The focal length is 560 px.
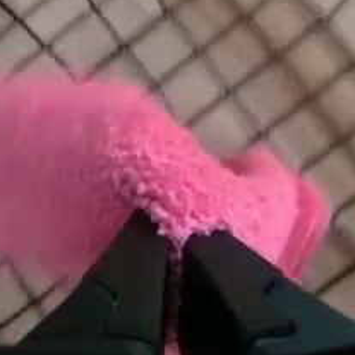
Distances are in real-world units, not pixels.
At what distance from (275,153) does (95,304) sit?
21.6 centimetres

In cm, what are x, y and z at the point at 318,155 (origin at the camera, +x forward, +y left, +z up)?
(27.4, -6.6, 1.1)

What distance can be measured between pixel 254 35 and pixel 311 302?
221 mm

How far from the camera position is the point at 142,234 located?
0.302ft

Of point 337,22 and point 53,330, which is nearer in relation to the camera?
point 53,330

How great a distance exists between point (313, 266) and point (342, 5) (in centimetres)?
12.5

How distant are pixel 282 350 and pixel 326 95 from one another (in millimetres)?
230

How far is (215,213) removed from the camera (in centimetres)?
10.3

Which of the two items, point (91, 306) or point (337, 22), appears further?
point (337, 22)

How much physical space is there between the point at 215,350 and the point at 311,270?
0.683 feet

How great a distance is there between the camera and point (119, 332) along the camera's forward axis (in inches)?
2.45

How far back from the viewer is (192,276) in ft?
0.279

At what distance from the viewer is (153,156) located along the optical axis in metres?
0.107

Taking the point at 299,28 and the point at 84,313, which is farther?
the point at 299,28

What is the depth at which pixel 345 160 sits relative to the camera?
27.3 cm

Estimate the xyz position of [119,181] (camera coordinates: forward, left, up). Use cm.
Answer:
(10.9, 1.2, -0.1)

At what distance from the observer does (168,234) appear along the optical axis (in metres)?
0.093

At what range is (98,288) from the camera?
0.236ft

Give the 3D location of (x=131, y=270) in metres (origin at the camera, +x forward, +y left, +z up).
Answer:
(0.078, 0.007, -0.013)

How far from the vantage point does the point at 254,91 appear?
0.275 m
